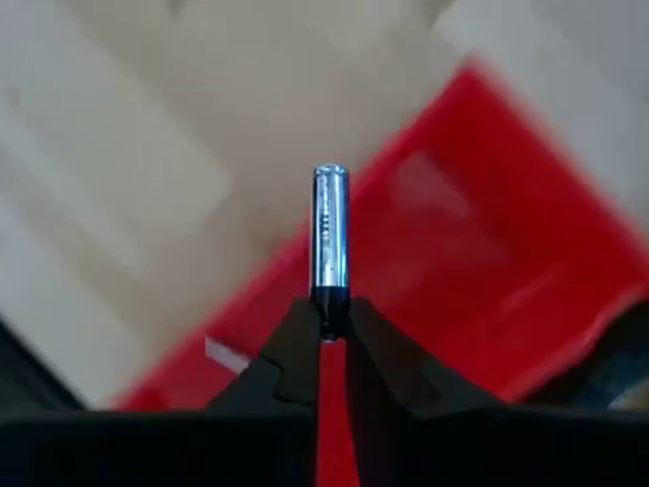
Q: How far is the red bin at (482, 271) from the surface at (218, 150)? In centimetres, please. Digits only.
A: 18.1
Q: What's the depth of the red bin at (482, 271) in this frame? In centimetres, please. Digits only.
A: 26.9
Q: So how far is the surface at (327, 305) from the surface at (143, 273)? In centimetres, please. Digits only.
A: 23.6
Q: Between the surface at (327, 305) and the surface at (143, 273), which is nearer the lens?
A: surface at (327, 305)
Q: Find the distance between the surface at (200, 401) and the camera. In centimetres, please. Digits only.
A: 28.8
Q: From this vantage point, how far off is the surface at (131, 202)? In centimetres, please. Digits only.
A: 29.1
Q: Is the surface at (164, 135) less than 40 centimeters away from where the picture was taken? Reply YES or NO.
A: YES
